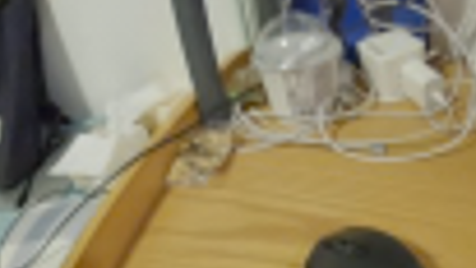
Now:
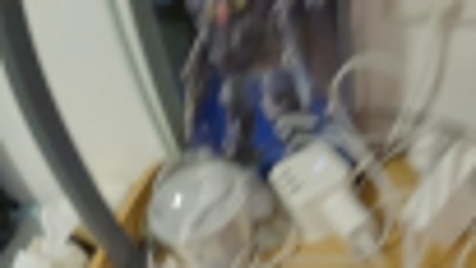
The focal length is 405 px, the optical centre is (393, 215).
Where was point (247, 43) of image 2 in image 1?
out of view
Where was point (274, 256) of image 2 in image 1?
[355, 108]
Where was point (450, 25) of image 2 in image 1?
out of view
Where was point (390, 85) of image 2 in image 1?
out of view
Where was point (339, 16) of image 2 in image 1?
out of view
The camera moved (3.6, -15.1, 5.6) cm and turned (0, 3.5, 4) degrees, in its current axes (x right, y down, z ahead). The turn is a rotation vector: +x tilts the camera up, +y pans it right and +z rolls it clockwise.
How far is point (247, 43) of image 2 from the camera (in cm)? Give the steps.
Match in image 1: out of view, so can't triangulate
Depth by eye ≈ 31.7 cm
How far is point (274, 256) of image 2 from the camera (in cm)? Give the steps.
Match in image 1: (355, 108)
Lens distortion: small
With the camera's turn undone = (355, 108) rotated by (0, -3.5, -4) degrees = (322, 111)
Disparity in y = 111 - 256 = -145 px
Pixels from centre = 111 - 215 = -104 px
Depth = (focal length × move down - pixels from centre × move ahead) / disparity = (405 × (-15.1) - (-104) × 5.6) / (-145) = (-6115.5 - (-582.4)) / (-145) = -5533.1 / (-145) = 38.2 cm
